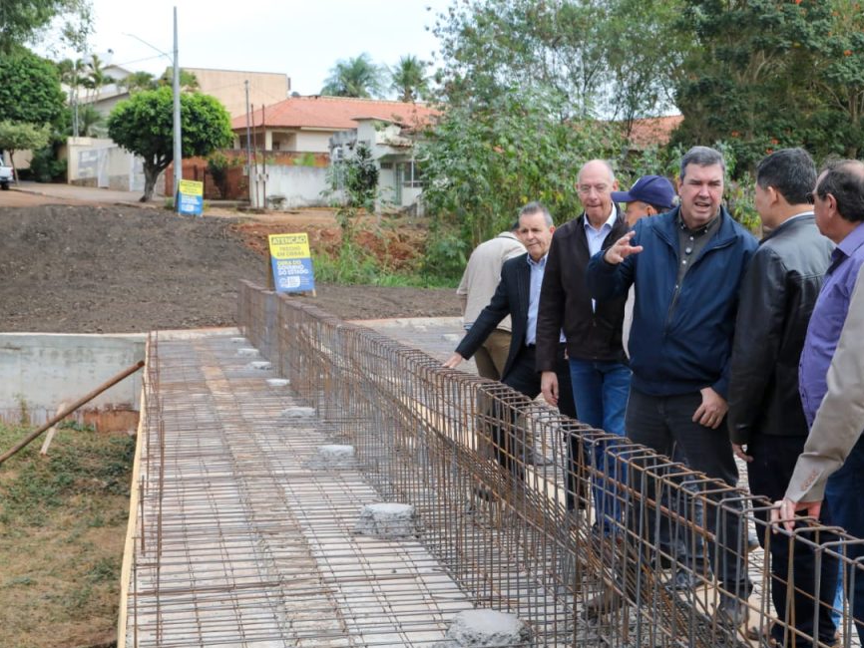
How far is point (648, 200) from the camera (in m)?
4.773
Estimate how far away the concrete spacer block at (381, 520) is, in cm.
537.1
